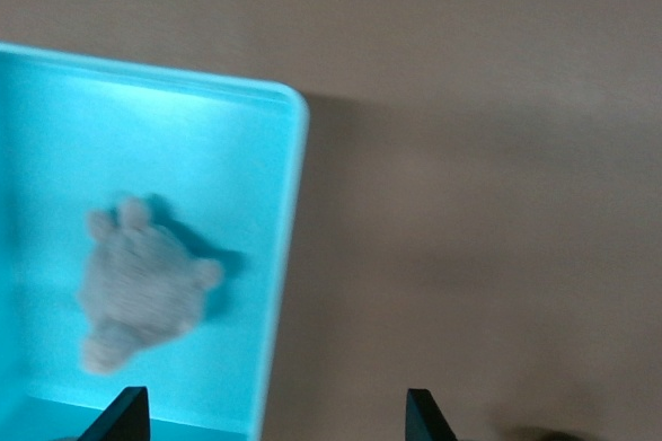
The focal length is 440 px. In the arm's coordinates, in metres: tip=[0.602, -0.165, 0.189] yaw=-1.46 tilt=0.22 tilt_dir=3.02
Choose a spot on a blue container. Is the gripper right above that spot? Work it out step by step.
Blue container: at (49, 133)
Where the gripper would land: (303, 255)
Offset right in the picture ≈ -0.186 m
Offset up in the picture ≈ 0.097 m
Picture right, in the arm's axes = (cos(yaw), sin(yaw)) = (cos(-1.46), sin(-1.46)) = (0.111, -0.994)
Picture up, in the arm's axes = (-sin(yaw), cos(yaw)) = (0.994, 0.111)
Move = offset right * picture right + offset up * picture up = -0.186 * (0.111, -0.994) + 0.097 * (0.994, 0.111) = (0.076, 0.196) m
Goal = tip + move = (0.602, -0.165) + (0.076, 0.196) = (0.678, 0.031) m
Distance to move = sqrt(0.076^2 + 0.196^2) = 0.210 m
Lined up (within 0.02 m)? 0.210 >= 0.02, so no
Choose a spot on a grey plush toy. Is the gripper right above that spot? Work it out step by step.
Grey plush toy: at (141, 297)
Where the gripper would land: (303, 255)
Offset right in the picture ≈ -0.110 m
Offset up in the picture ≈ -0.012 m
Picture right, in the arm's axes = (cos(yaw), sin(yaw)) = (cos(-1.46), sin(-1.46)) = (0.111, -0.994)
Picture up, in the arm's axes = (-sin(yaw), cos(yaw)) = (0.994, 0.111)
Move = offset right * picture right + offset up * picture up = -0.110 * (0.111, -0.994) + (-0.012) * (0.994, 0.111) = (-0.024, 0.108) m
Goal = tip + move = (0.602, -0.165) + (-0.024, 0.108) = (0.578, -0.057) m
Distance to move = sqrt((-0.024)^2 + 0.108^2) = 0.111 m
Lined up (within 0.02 m)? 0.111 >= 0.02, so no
